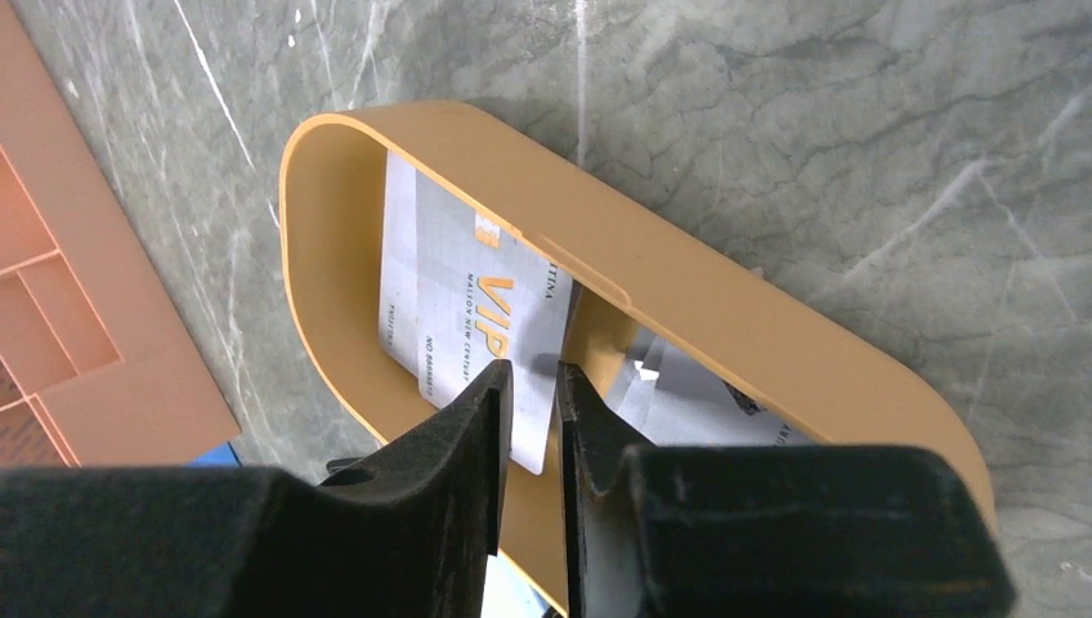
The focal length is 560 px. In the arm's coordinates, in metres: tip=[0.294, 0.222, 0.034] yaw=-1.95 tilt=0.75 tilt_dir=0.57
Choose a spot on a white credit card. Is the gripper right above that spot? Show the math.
White credit card: at (495, 292)
Going straight down, the gripper lands at: (547, 367)
Gap right in the image ≈ -0.014 m
Gap up in the image ≈ 0.019 m
Image right, in the arm's axes = (cos(yaw), sin(yaw)) = (cos(-1.95), sin(-1.95)) = (-0.370, -0.929)
Image up, in the arm's axes = (-sin(yaw), cos(yaw)) = (0.929, -0.370)
Move = gap right × image right + gap up × image up = -0.014 × (-0.370, -0.929) + 0.019 × (0.929, -0.370) = (0.023, 0.006) m
Goal = tip + move = (0.294, 0.222) + (0.023, 0.006) = (0.317, 0.228) m
Distance to move = √(0.023² + 0.006²) = 0.024 m
Lined up (within 0.02 m)? 0.024 ≥ 0.02, so no
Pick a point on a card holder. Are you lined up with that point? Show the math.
Card holder: at (661, 283)
Going straight down, the gripper lands at: (547, 367)
Gap right in the image ≈ 0.037 m
Gap up in the image ≈ 0.039 m
Image right, in the arm's axes = (cos(yaw), sin(yaw)) = (cos(-1.95), sin(-1.95)) = (-0.370, -0.929)
Image up, in the arm's axes = (-sin(yaw), cos(yaw)) = (0.929, -0.370)
Move = gap right × image right + gap up × image up = 0.037 × (-0.370, -0.929) + 0.039 × (0.929, -0.370) = (0.023, -0.049) m
Goal = tip + move = (0.294, 0.222) + (0.023, -0.049) = (0.317, 0.173) m
Distance to move = √(0.023² + (-0.049)²) = 0.054 m
Lined up (within 0.02 m)? 0.054 ≥ 0.02, so no
